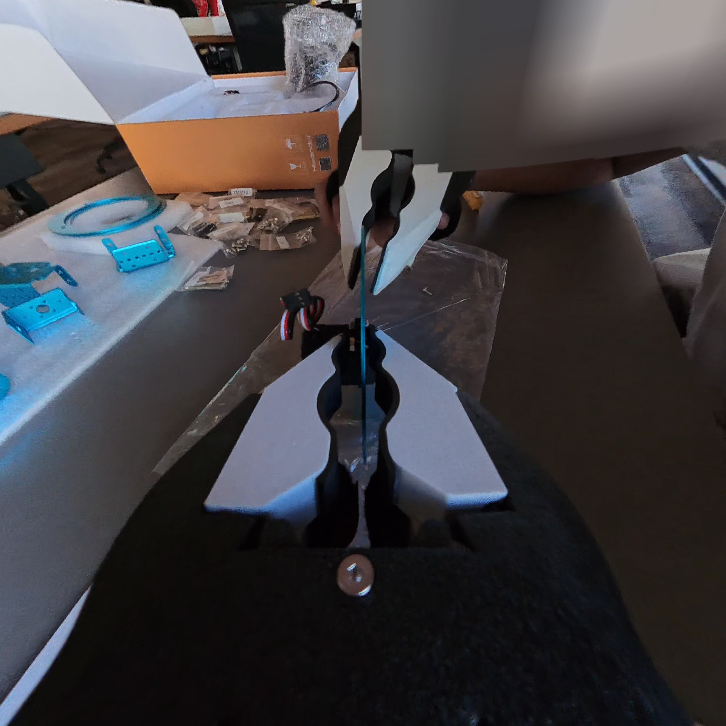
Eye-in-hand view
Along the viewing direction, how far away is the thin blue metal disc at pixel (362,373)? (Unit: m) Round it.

Roughly 0.13 m from the viewpoint.

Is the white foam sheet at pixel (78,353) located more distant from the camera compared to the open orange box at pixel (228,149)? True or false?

False

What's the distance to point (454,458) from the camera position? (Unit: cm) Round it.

Estimated at 7 cm.

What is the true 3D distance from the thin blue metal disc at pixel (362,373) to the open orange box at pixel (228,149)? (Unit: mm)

~433 mm

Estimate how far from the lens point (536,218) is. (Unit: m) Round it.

About 0.36 m from the camera.

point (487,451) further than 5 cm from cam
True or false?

True

